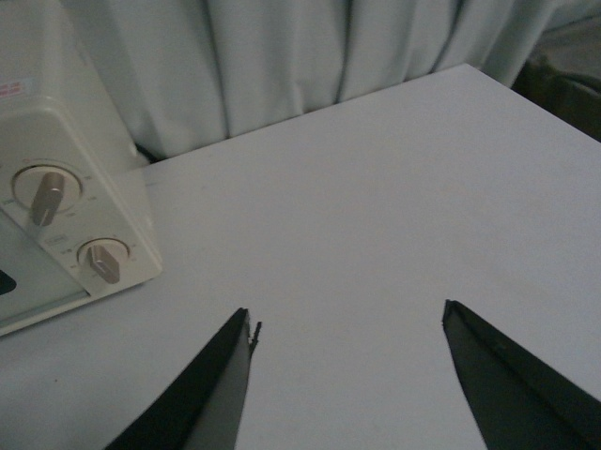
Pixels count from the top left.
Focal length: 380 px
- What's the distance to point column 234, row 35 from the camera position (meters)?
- approximately 0.391 meters
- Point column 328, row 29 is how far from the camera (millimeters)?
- approximately 448 millimeters
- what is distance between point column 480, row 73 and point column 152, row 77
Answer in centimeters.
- approximately 48.2 centimeters
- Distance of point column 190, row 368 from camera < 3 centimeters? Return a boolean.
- false
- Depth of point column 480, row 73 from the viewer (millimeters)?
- approximately 580 millimeters
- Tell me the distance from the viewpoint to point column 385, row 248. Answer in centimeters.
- approximately 38.0 centimeters
